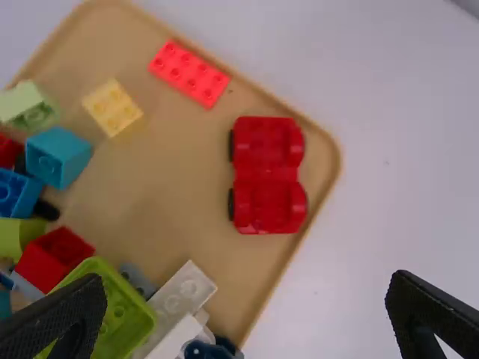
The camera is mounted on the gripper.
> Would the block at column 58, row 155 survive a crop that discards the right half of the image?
yes
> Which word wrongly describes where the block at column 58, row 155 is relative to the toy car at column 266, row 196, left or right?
right
